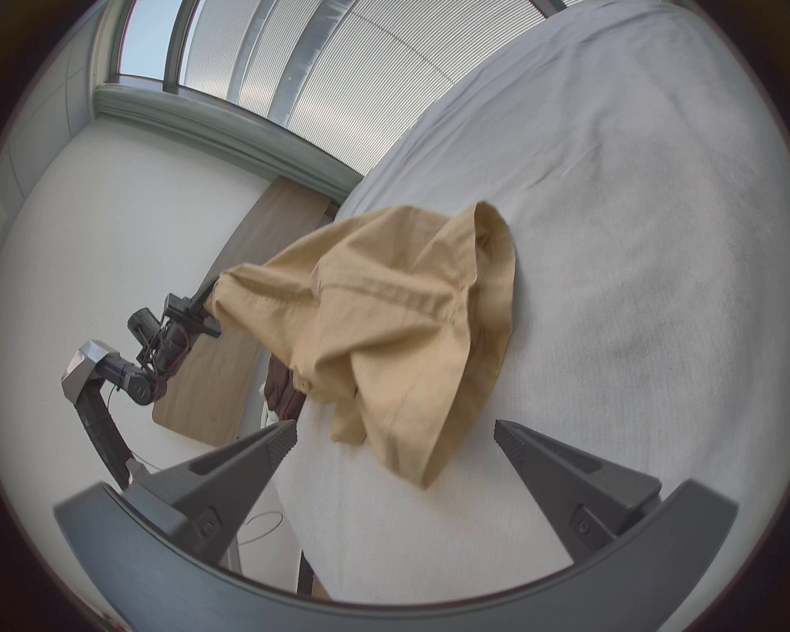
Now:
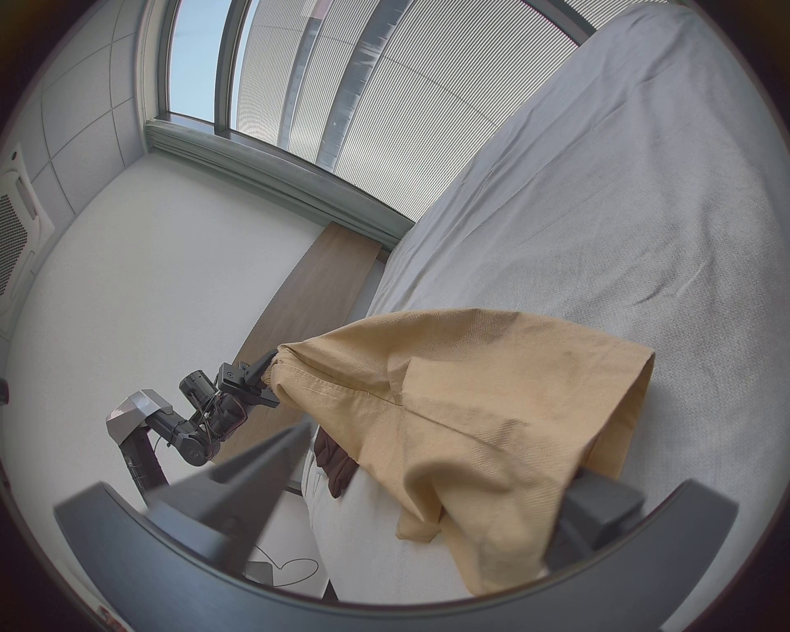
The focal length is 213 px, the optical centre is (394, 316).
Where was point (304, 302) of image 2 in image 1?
[251, 257]
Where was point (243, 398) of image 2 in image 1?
[187, 325]
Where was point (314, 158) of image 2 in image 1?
[265, 113]
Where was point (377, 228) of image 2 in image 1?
[327, 183]
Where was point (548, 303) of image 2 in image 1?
[458, 207]
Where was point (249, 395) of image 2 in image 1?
[193, 322]
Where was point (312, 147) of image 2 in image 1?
[264, 101]
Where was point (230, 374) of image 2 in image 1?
[175, 302]
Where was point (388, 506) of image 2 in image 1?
[328, 421]
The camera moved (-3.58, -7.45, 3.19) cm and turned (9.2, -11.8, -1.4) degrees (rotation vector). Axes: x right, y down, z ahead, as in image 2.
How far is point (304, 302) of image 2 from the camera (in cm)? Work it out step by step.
Match in image 1: (251, 257)
Lens distortion: too large to triangulate
Estimated depth ≈ 107.5 cm
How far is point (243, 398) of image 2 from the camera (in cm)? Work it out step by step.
Match in image 1: (187, 325)
Lens distortion: too large to triangulate
Estimated depth ≈ 27.5 cm
